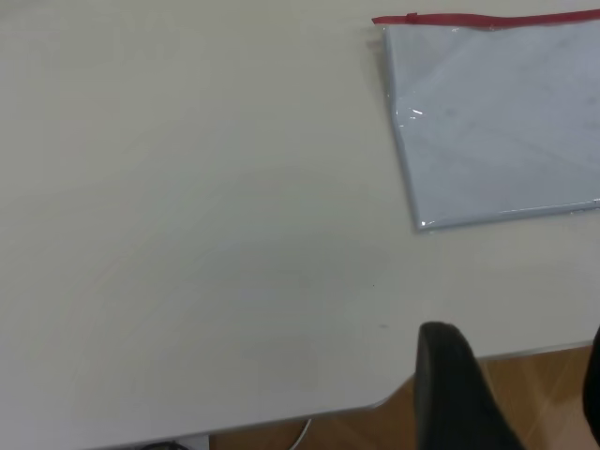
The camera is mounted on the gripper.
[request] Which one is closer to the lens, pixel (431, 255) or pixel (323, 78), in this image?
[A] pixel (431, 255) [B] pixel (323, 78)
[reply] [A] pixel (431, 255)
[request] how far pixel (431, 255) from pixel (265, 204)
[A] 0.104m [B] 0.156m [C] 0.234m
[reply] [B] 0.156m
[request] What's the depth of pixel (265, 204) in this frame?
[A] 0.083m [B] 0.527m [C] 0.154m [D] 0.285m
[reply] [B] 0.527m
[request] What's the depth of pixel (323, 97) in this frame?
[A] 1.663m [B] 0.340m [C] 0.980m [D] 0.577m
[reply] [D] 0.577m
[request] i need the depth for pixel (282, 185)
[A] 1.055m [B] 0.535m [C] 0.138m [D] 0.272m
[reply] [B] 0.535m
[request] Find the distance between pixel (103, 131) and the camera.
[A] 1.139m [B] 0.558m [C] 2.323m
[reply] [B] 0.558m
